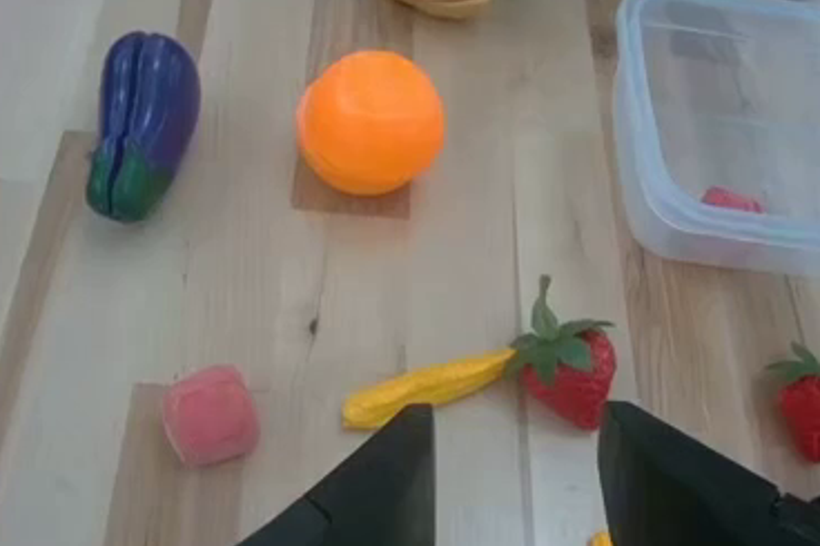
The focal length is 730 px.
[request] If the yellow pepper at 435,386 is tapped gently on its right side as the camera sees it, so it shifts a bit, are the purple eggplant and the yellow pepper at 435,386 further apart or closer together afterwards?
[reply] closer together
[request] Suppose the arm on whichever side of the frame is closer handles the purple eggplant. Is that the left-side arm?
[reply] yes
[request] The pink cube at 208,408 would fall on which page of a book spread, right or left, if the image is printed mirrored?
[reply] right
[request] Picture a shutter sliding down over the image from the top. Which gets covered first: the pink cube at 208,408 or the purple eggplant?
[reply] the purple eggplant
